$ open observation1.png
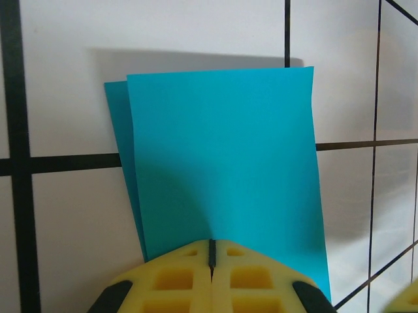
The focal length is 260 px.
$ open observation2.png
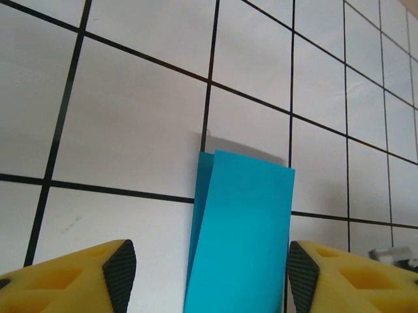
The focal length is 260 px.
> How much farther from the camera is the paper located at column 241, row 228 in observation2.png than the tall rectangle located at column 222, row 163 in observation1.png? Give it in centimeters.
12.4 centimeters.
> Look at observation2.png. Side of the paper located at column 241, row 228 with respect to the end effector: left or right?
Right.
